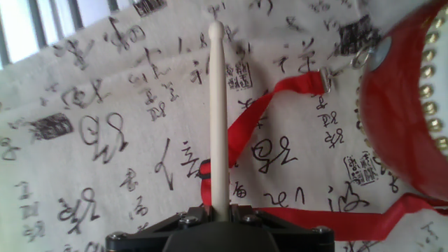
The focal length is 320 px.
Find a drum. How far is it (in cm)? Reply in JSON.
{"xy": [403, 90], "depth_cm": 23.0}
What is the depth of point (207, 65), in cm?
30.5
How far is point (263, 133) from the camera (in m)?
0.319
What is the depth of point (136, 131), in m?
0.316
